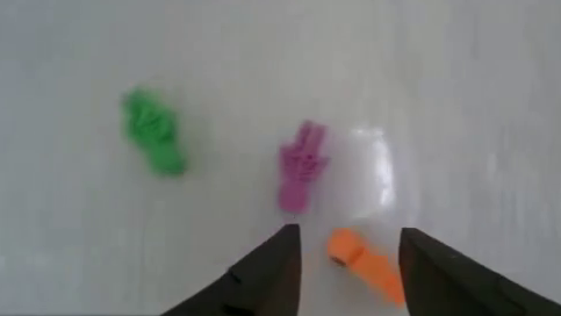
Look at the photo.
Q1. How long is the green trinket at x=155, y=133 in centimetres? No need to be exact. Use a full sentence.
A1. Based on the photo, the length of the green trinket at x=155, y=133 is estimated at 4 centimeters.

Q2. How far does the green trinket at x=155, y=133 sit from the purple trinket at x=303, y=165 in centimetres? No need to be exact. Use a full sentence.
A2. The purple trinket at x=303, y=165 and the green trinket at x=155, y=133 are 6 centimeters apart.

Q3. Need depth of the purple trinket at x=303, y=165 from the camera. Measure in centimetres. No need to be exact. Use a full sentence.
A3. Along the camera's viewing axis, the purple trinket at x=303, y=165 is 15 centimeters out.

